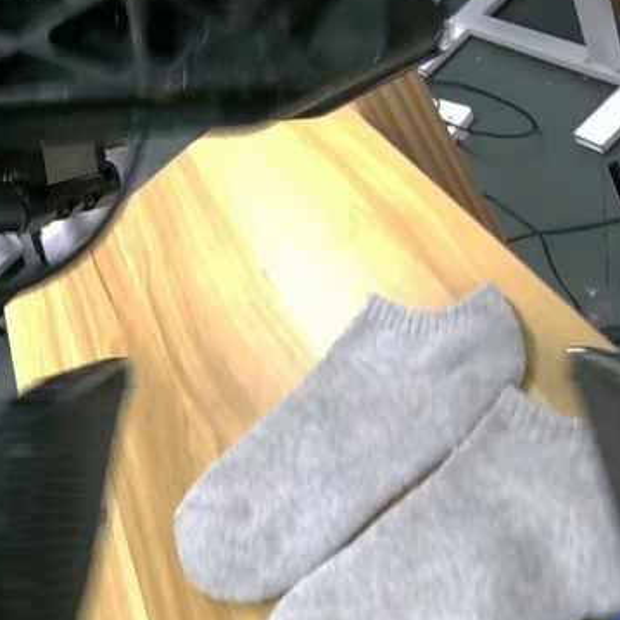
What would the light grey sock at column 399, row 392 measure tip to tip?
=> 18.0 cm
At what distance from the camera does the light grey sock at column 399, row 392 appear?
=> 28.1 cm
